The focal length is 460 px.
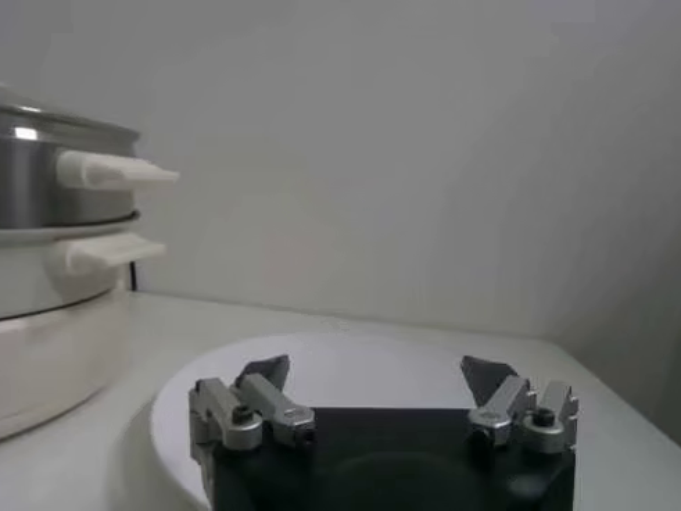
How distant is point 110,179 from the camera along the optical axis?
1.004 feet

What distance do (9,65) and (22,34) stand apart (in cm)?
4.8

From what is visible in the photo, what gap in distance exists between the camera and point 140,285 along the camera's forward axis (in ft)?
2.259

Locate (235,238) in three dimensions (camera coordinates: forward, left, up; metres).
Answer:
(0.664, 0.152, 0.025)

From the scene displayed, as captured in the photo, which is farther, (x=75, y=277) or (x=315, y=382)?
(x=315, y=382)

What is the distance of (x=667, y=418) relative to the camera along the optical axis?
67.2 centimetres

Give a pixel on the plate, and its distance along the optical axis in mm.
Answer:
(323, 364), 463 mm

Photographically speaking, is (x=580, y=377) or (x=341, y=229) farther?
(x=341, y=229)

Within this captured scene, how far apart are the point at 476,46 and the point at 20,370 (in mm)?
599

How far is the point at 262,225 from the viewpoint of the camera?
2.157 feet

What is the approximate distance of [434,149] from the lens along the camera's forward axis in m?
0.622

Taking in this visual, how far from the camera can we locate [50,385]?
327 mm

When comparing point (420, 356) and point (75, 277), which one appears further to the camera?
point (420, 356)

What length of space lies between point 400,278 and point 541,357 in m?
0.218

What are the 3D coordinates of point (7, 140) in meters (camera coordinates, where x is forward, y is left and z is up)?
(0.275, 0.198, 0.068)

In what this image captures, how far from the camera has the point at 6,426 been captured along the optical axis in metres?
0.305

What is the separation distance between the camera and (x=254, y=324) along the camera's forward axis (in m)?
0.606

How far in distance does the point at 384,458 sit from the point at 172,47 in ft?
2.115
